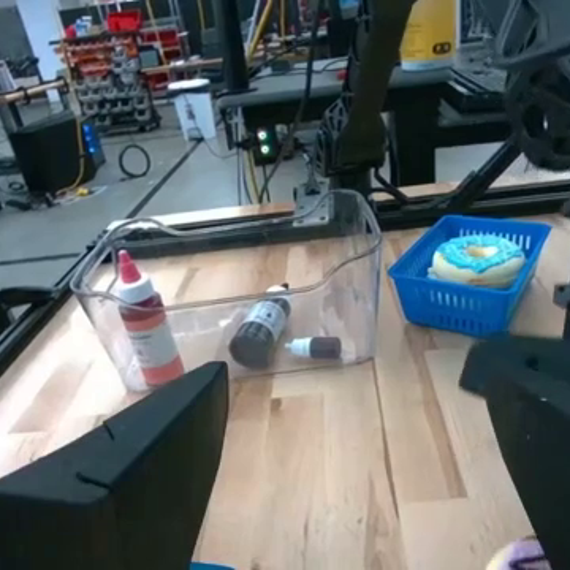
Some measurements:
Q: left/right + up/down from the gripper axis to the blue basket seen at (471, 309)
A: In the gripper's frame, pointing the fingers straight at the blue basket seen at (471, 309) calls for a shift of 122 mm right and 110 mm down.
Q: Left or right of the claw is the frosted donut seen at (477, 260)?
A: Right, I think.
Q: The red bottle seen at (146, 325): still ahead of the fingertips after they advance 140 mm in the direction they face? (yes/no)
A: yes
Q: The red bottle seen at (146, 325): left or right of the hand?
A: I'd say left.
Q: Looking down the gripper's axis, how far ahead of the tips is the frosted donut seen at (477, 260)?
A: Roughly 338 mm ahead of the tips.
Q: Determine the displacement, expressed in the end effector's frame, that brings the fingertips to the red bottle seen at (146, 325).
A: In the gripper frame, the offset from the fingertips to the red bottle seen at (146, 325) is 147 mm left, 112 mm down and 280 mm forward.
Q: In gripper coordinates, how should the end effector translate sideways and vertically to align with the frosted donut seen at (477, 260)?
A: Move the gripper 132 mm right and 74 mm down.
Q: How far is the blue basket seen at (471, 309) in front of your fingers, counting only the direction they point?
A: Close to 311 mm.
